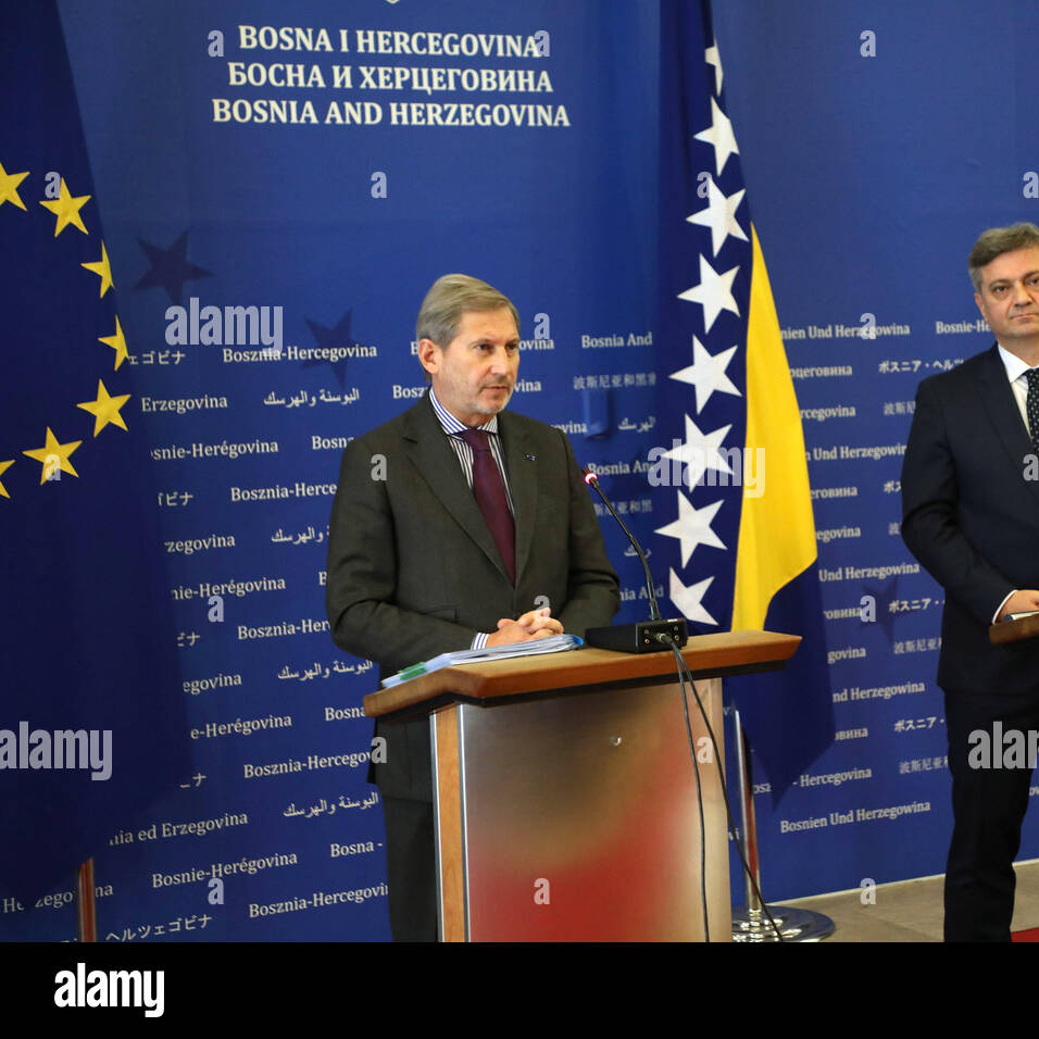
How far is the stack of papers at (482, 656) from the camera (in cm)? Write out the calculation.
Edges: (384, 679), (582, 638)
Physical size parallel to the image plane: about 35.4 cm
Size in the image = sqrt((582 - 384)^2 + (679 - 638)^2) = 202 px
Focal length: about 1420 px
Depth = focal length * physical size / size in the image = 1420 * 35.4 / 202 = 248.9 cm
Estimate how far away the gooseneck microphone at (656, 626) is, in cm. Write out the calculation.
Edges: (593, 472), (595, 648)
Physical size parallel to the image plane: about 30.3 cm
Size in the image = sqrt((595 - 593)^2 + (648 - 472)^2) = 176 px
Depth = focal length * physical size / size in the image = 1420 * 30.3 / 176 = 244.5 cm
